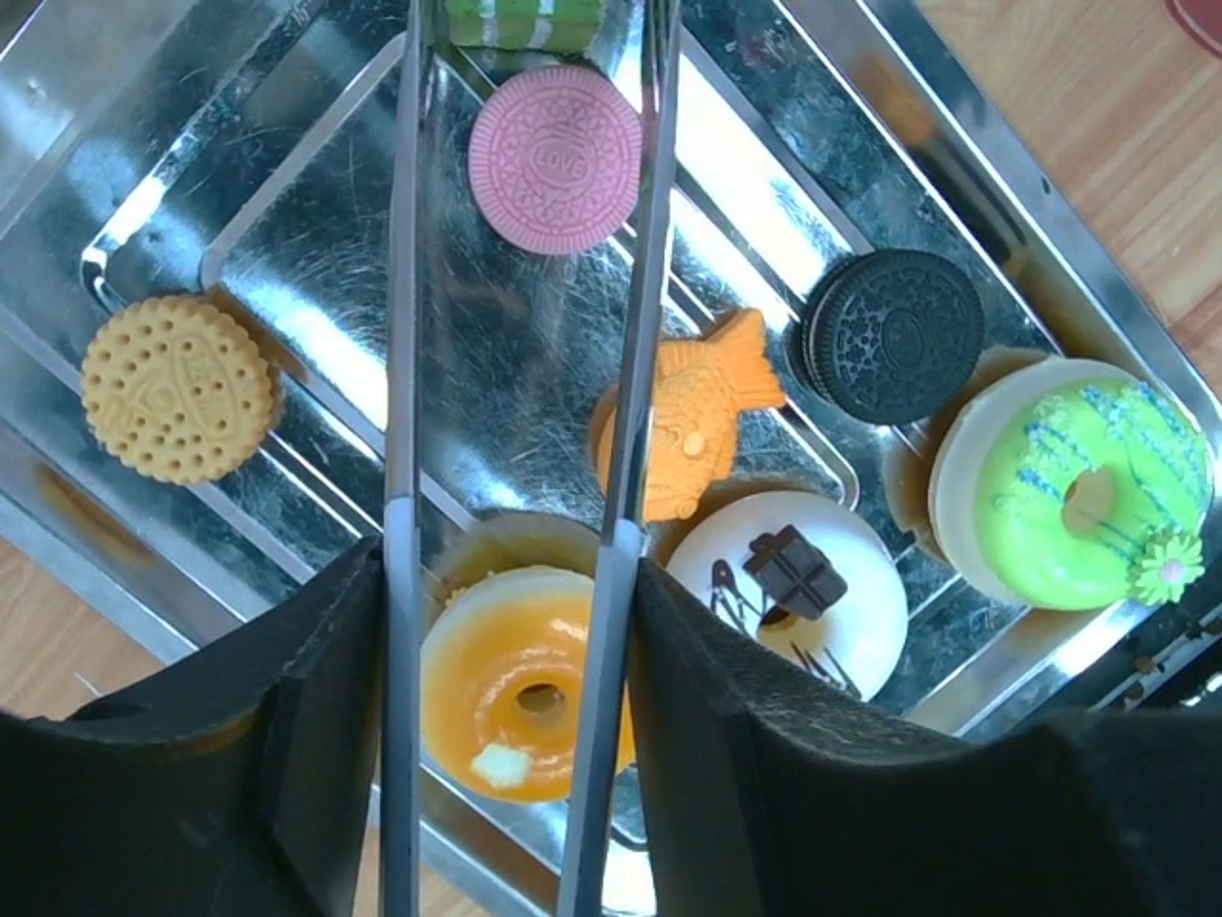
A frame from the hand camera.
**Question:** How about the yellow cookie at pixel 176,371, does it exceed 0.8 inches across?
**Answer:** Yes

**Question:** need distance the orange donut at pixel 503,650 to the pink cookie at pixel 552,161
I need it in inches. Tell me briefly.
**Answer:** Looks like 4.9 inches.

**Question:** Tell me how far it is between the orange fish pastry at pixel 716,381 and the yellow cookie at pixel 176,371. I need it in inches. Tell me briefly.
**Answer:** Straight line: 5.5 inches.

